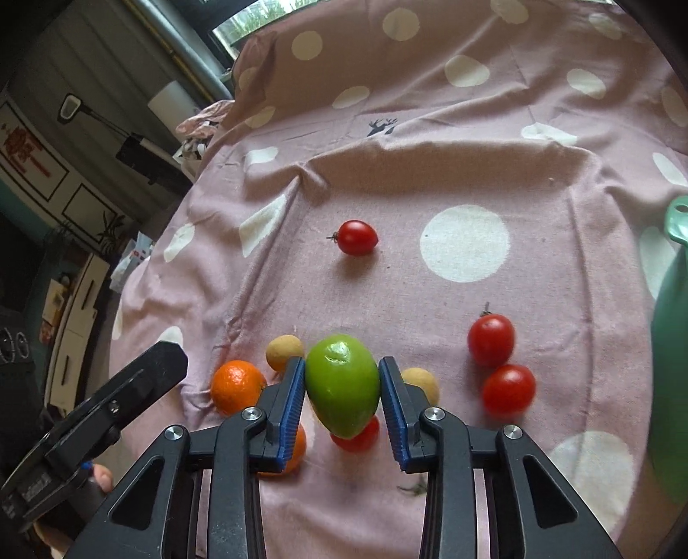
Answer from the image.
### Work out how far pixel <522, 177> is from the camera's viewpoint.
170 mm.

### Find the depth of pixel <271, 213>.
232 mm.

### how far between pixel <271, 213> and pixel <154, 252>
292 mm.

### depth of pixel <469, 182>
194 mm.

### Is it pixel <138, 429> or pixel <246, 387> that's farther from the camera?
Pixel <138, 429>.

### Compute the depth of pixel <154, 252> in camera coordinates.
371 mm.

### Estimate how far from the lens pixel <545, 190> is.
160 mm.

